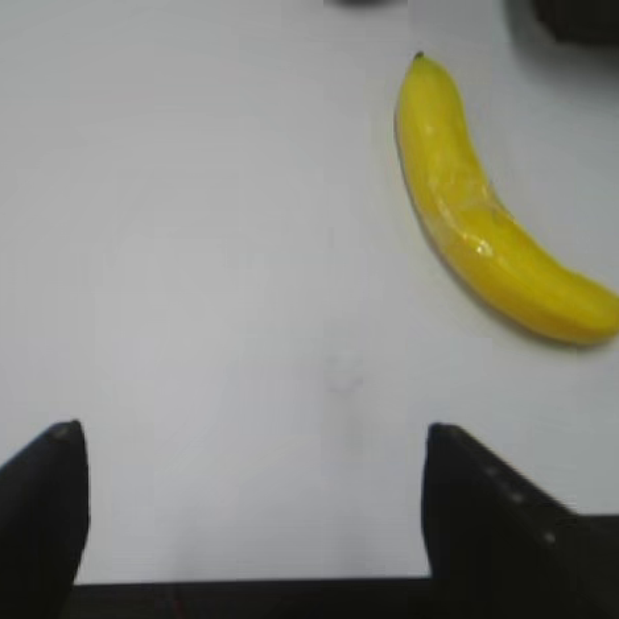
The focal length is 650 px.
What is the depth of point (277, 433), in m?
0.328
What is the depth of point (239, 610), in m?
0.298
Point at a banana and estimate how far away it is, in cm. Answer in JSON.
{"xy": [490, 218], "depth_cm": 33.4}
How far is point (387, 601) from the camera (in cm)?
30.3
